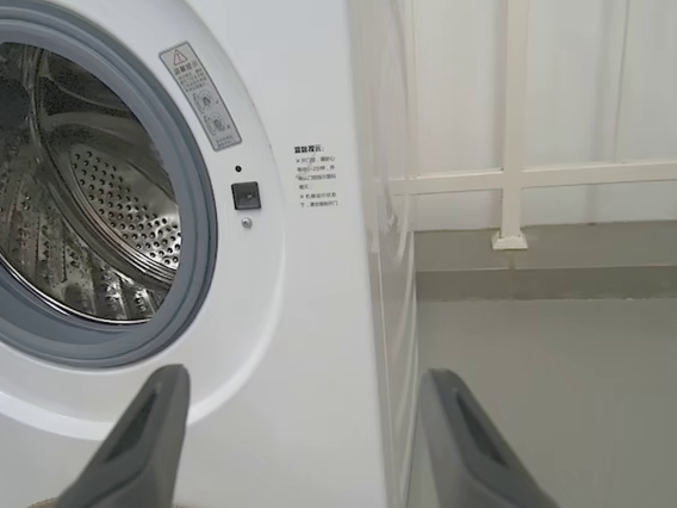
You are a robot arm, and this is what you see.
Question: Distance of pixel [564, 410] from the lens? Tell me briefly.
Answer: Approximately 89.0 cm.

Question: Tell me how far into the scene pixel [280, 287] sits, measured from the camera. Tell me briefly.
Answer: The camera is 46.8 cm from pixel [280, 287].

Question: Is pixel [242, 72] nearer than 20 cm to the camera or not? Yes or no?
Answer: No.

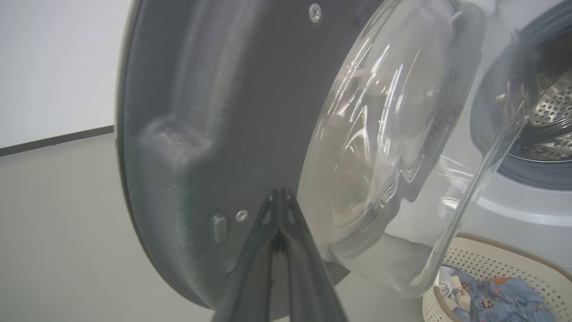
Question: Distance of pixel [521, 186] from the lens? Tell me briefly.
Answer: Approximately 41.0 cm.

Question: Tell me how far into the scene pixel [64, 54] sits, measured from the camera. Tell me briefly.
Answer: The camera is 99.2 cm from pixel [64, 54].

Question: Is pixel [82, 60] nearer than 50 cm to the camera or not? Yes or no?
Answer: No.

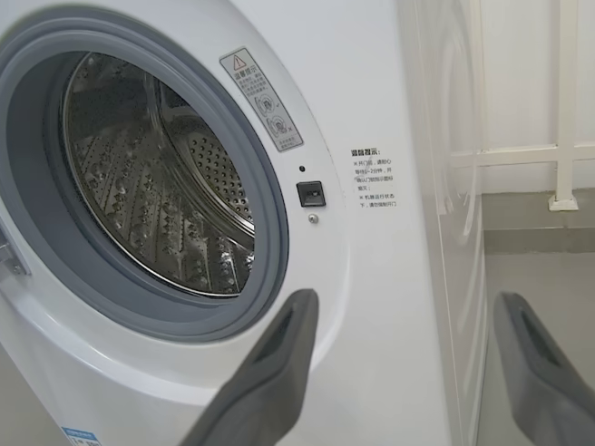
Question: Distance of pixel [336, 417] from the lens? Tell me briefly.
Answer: Approximately 45.3 cm.

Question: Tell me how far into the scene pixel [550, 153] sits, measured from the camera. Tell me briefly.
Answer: The camera is 98.9 cm from pixel [550, 153].

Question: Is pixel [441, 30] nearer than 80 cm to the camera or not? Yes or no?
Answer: Yes.

